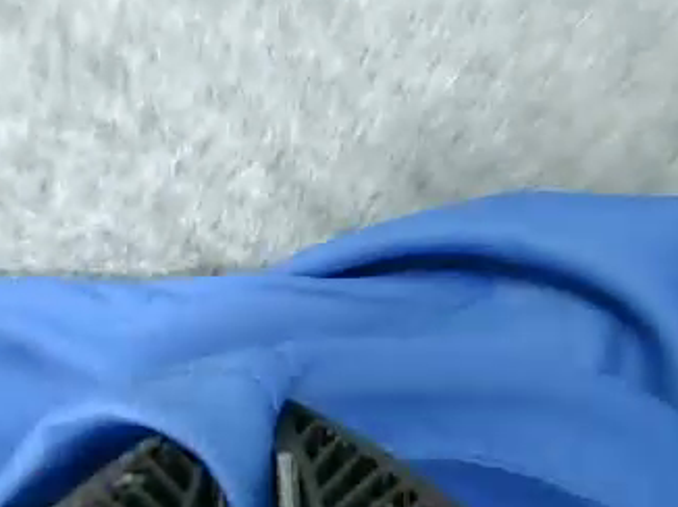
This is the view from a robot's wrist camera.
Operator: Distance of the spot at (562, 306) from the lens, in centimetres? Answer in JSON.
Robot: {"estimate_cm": 21.2}
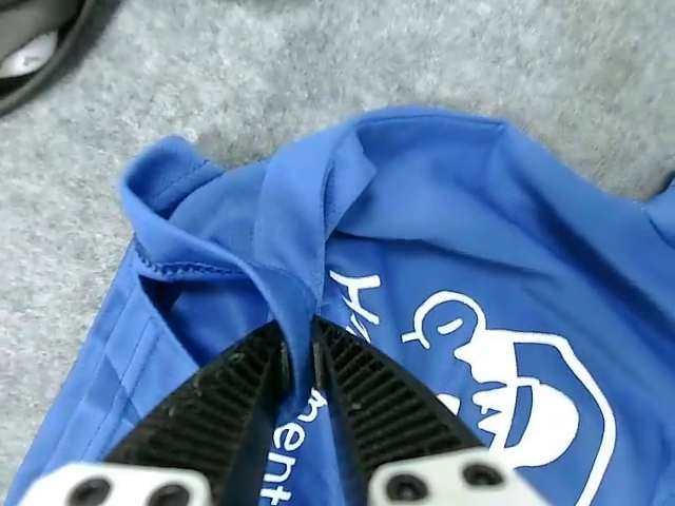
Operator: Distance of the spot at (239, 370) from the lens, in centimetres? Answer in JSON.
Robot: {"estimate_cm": 10.7}
